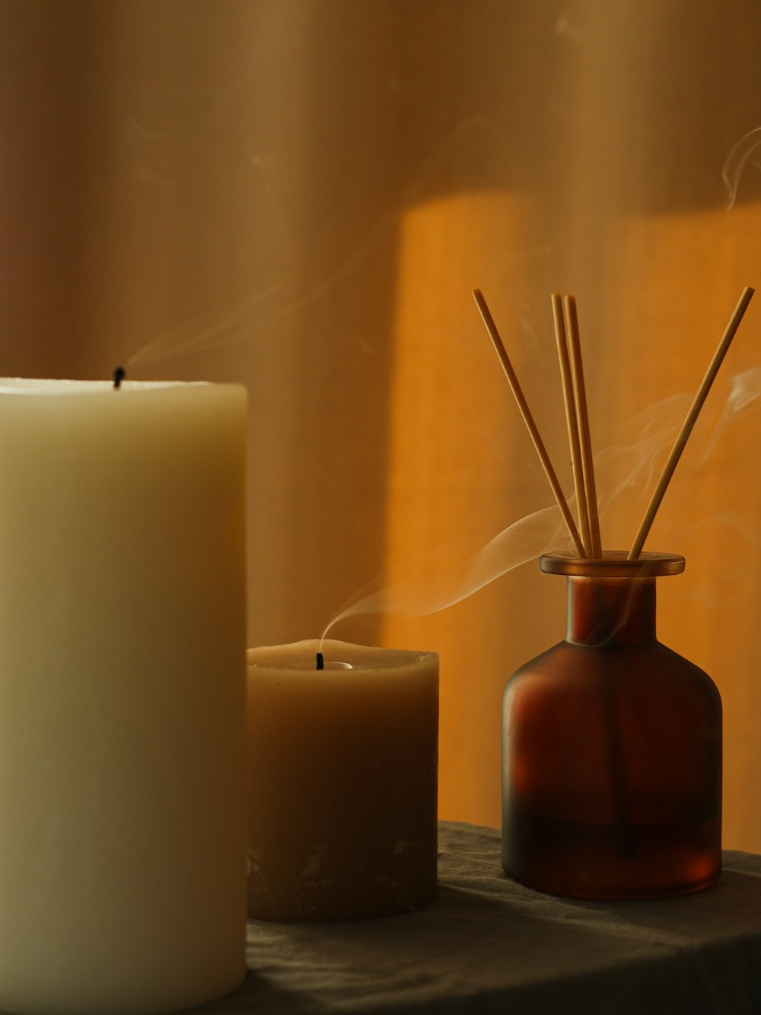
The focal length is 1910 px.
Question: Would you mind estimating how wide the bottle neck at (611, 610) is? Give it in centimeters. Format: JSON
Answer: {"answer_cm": 2.8}

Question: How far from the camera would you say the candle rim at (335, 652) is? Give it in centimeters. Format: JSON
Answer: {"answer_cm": 62.3}

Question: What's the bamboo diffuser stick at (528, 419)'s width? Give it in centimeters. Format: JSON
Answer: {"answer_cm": 0.3}

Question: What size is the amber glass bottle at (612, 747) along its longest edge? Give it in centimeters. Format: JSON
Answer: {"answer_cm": 10.8}

